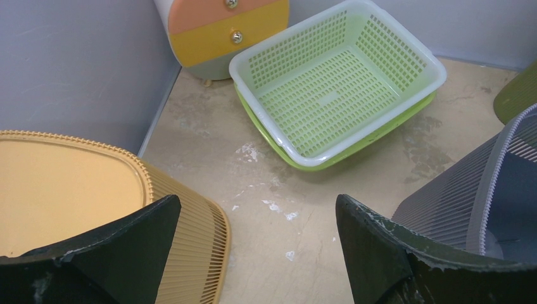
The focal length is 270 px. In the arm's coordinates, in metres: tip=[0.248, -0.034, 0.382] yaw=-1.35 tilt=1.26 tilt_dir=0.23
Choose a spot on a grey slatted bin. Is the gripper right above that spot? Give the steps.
Grey slatted bin: at (470, 210)
Spot straight below the gripper: (268, 253)
Error right in the picture ≈ 0.198 m
Error up in the picture ≈ 0.020 m
Picture right, in the arm's axes = (cos(yaw), sin(yaw)) = (cos(-1.35), sin(-1.35)) = (0.219, -0.976)
Picture up, in the arm's axes = (-sin(yaw), cos(yaw)) = (0.976, 0.219)
Move = error right × picture right + error up × picture up = 0.198 × (0.219, -0.976) + 0.020 × (0.976, 0.219) = (0.063, -0.189) m
Goal = tip + move = (0.248, -0.034) + (0.063, -0.189) = (0.311, -0.223) m
Length of the move = √(0.063² + (-0.189)²) = 0.199 m
Lined up (within 0.02 m)? 0.199 ≥ 0.02, so no
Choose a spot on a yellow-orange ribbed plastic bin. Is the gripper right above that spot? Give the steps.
Yellow-orange ribbed plastic bin: at (60, 169)
Spot straight below the gripper: (268, 253)
Error right in the picture ≈ -0.174 m
Error up in the picture ≈ 0.044 m
Picture right, in the arm's axes = (cos(yaw), sin(yaw)) = (cos(-1.35), sin(-1.35)) = (0.219, -0.976)
Picture up, in the arm's axes = (-sin(yaw), cos(yaw)) = (0.976, 0.219)
Move = error right × picture right + error up × picture up = -0.174 × (0.219, -0.976) + 0.044 × (0.976, 0.219) = (0.005, 0.179) m
Goal = tip + move = (0.248, -0.034) + (0.005, 0.179) = (0.253, 0.145) m
Length of the move = √(0.005² + 0.179²) = 0.179 m
Lined up (within 0.02 m)? 0.179 ≥ 0.02, so no
